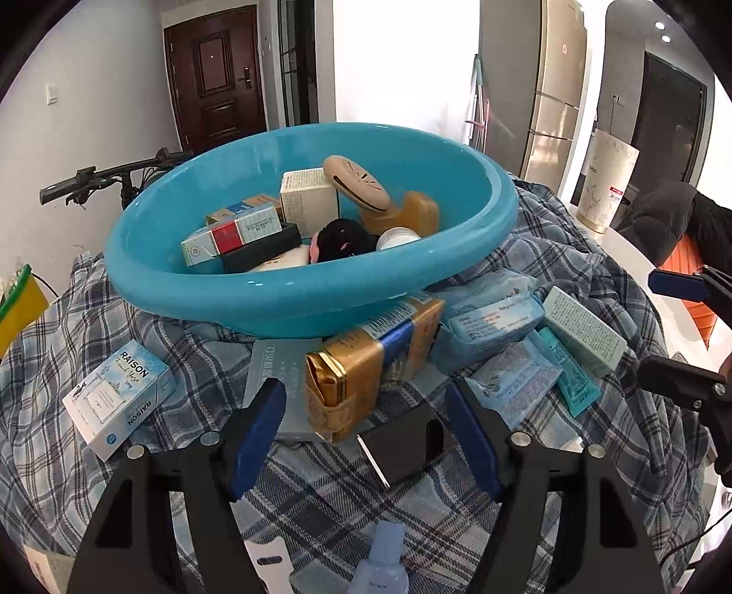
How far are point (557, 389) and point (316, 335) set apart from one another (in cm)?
17.8

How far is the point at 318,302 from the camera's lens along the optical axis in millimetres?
99

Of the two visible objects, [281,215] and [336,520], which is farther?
[281,215]

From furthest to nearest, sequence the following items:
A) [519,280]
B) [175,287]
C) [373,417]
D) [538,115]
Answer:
[538,115] → [519,280] → [373,417] → [175,287]

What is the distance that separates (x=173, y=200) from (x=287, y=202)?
5.14 inches

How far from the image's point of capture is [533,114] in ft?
3.457

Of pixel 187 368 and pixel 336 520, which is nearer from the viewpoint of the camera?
pixel 336 520

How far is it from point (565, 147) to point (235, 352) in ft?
6.742

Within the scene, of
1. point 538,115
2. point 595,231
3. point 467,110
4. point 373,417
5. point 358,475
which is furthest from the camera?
point 467,110

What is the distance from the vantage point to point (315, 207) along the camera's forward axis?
0.263m

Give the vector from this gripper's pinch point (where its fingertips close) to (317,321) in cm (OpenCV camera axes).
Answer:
(-2.7, -2.8, 2.8)

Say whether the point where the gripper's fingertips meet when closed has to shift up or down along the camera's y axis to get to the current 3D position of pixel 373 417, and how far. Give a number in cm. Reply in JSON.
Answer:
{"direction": "down", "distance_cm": 3.1}

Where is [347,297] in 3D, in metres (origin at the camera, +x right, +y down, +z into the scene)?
(-0.007, -0.004, 0.101)

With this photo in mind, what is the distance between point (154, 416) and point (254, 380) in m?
0.088

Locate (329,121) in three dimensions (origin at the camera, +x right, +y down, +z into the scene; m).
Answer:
(-0.197, -1.026, 1.283)

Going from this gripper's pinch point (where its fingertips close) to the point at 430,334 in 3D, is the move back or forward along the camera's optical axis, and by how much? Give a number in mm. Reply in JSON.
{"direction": "forward", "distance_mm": 24}

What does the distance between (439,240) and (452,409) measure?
7.0 centimetres

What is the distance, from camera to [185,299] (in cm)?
9.6

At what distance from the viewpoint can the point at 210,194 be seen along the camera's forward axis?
10.90 inches

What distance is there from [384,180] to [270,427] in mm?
311

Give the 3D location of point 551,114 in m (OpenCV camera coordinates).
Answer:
(1.053, -1.100, 1.040)

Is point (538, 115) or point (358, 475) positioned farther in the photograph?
point (538, 115)

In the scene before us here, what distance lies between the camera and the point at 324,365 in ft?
0.351

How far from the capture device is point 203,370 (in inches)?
7.03

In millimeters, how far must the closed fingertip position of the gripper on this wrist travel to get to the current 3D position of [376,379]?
5

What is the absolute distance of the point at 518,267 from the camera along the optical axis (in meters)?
0.218

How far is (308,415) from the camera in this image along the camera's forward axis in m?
0.136
